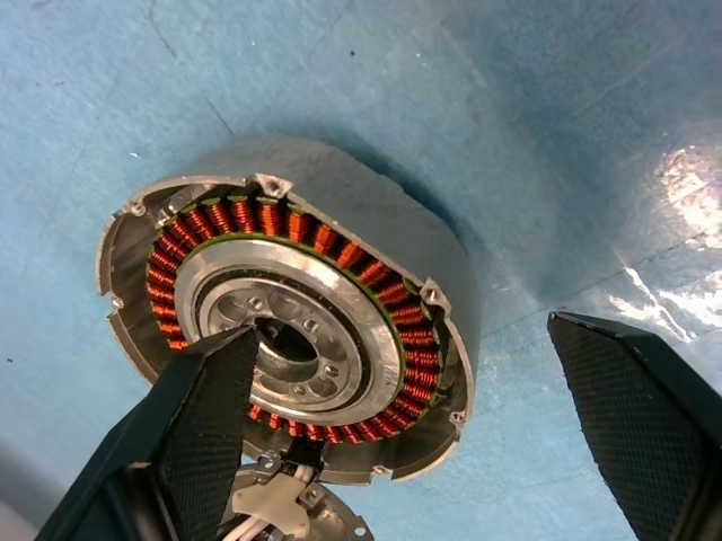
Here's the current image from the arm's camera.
Q: Report the depth value at the spot at pixel <667, 340>. No need to be exact.
A: 11 cm
Q: Report the depth value at the spot at pixel <239, 428>. No need to be exact.
A: 9 cm
Q: Report the depth value at the spot at pixel <473, 50>. No need to be exact.
A: 9 cm
